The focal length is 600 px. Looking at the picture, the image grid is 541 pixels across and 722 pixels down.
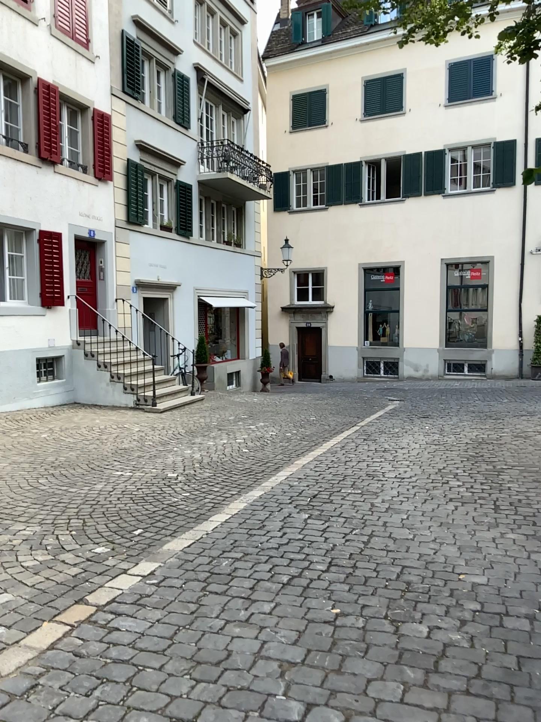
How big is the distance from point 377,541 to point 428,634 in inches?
47.6

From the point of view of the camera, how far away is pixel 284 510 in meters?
4.59

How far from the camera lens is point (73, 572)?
3391 millimetres

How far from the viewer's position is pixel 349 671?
2381mm

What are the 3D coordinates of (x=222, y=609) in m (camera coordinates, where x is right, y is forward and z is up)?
(-0.24, 2.94, -1.23)

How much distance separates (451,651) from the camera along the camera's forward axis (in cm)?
254

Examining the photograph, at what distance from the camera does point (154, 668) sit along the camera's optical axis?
2.41 meters

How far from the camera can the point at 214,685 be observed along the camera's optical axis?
90.0 inches

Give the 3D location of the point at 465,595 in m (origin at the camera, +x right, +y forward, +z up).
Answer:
(0.99, 3.08, -1.21)

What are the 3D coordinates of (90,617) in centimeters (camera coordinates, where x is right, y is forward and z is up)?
(-87, 287, -124)

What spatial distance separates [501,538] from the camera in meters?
3.90

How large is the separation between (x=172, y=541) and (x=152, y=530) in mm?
262

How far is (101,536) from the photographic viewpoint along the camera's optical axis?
3990mm

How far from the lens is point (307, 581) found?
129 inches
